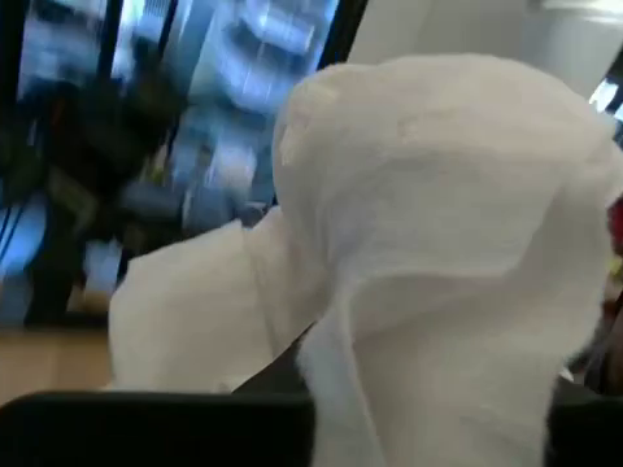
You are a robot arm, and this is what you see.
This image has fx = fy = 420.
farther item, point (155, 219) vs point (480, 379): Point (155, 219).
depth to point (545, 376): 6 cm.
sensor-to-point (20, 335) distance: 78 cm.
distance to point (29, 123) minus distance to point (138, 404): 39 cm.
viewer distance to point (30, 171): 43 cm.
point (545, 376) distance from point (138, 404): 5 cm.
3D distance between point (20, 335) and point (155, 219): 51 cm.
